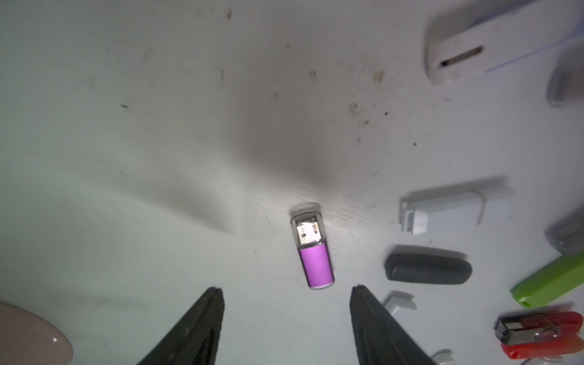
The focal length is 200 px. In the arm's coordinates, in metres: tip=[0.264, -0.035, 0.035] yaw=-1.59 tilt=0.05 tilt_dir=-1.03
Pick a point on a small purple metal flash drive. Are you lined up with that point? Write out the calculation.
Small purple metal flash drive: at (312, 252)
Spot straight below the gripper: (288, 247)
Error right in the image ≈ 0.013 m
Error up in the image ≈ 0.003 m
Image right, in the arm's axes = (cos(yaw), sin(yaw)) = (cos(-1.59), sin(-1.59)) = (-0.019, -1.000)
Image up, in the arm's axes = (-sin(yaw), cos(yaw)) = (1.000, -0.019)
Move = error right · image right + error up · image up = 0.013 · (-0.019, -1.000) + 0.003 · (1.000, -0.019) = (0.003, -0.013) m
New position = tip + move = (0.264, -0.035) + (0.003, -0.013) = (0.267, -0.048) m
Distance to move = √(0.003² + (-0.013)²) = 0.013 m
Lined up (within 0.02 m)? 0.013 < 0.02, so yes
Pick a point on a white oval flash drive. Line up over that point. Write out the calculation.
White oval flash drive: at (505, 41)
Spot straight below the gripper: (288, 247)
Error right in the image ≈ 0.083 m
Error up in the image ≈ 0.098 m
Image right, in the arm's axes = (cos(yaw), sin(yaw)) = (cos(-1.59), sin(-1.59)) = (-0.019, -1.000)
Image up, in the arm's axes = (-sin(yaw), cos(yaw)) = (1.000, -0.019)
Move = error right · image right + error up · image up = 0.083 · (-0.019, -1.000) + 0.098 · (1.000, -0.019) = (0.096, -0.085) m
New position = tip + move = (0.264, -0.035) + (0.096, -0.085) = (0.360, -0.120) m
Distance to move = √(0.096² + (-0.085)²) = 0.128 m
Lined up already (within 0.02 m)? 0.128 ≥ 0.02, so no
